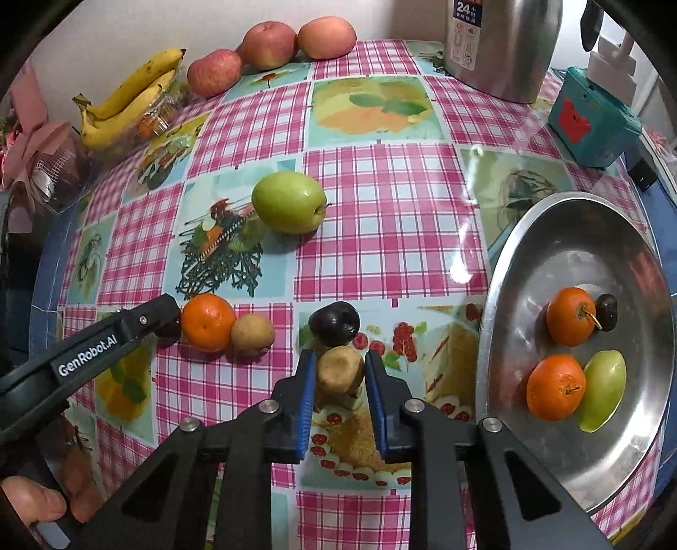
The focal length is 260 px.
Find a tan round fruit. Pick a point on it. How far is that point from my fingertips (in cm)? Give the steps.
Where the fingertips would meet: at (339, 362), depth ≈ 12.9 cm
Tan round fruit: at (252, 336), depth ≈ 13.5 cm
Ahead = object depth - fingertip depth = 13.5 - 12.9 = 0.6 cm
Right of the fingertips ≈ -4.7 cm
Down from the fingertips ≈ -1.1 cm
Distance = sqrt(ahead^2 + right^2 + down^2) = sqrt(0.6^2 + (-4.7)^2 + (-1.1)^2) = 4.9 cm
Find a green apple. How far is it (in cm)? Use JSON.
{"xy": [287, 199], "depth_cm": 13.9}
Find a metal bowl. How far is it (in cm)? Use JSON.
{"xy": [546, 262], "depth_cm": 13.3}
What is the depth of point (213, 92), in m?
0.24
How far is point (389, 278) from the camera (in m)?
0.15
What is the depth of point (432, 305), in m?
0.14
